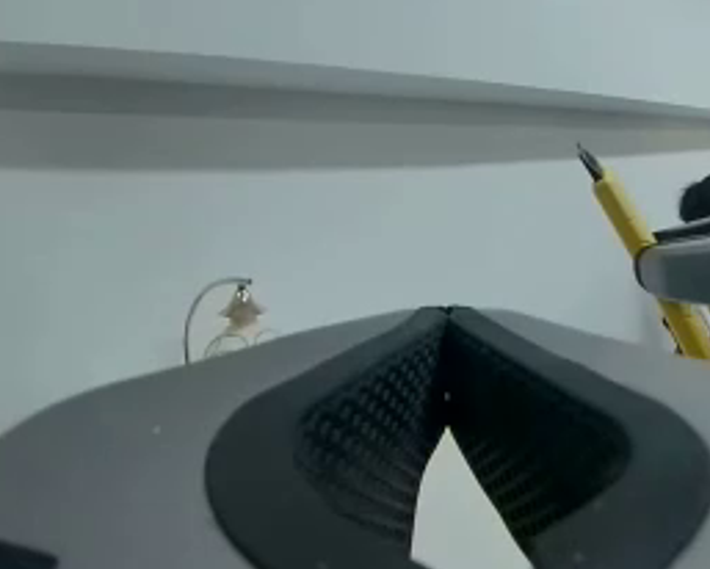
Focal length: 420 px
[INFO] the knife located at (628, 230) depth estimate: 180 mm
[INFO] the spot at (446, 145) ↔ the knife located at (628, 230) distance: 750 mm
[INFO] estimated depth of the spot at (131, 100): 634 mm
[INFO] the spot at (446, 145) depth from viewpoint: 872 mm
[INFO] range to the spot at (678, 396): 68 mm
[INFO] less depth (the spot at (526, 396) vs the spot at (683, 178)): the spot at (526, 396)
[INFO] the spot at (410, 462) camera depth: 114 mm
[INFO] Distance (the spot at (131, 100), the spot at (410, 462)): 729 mm
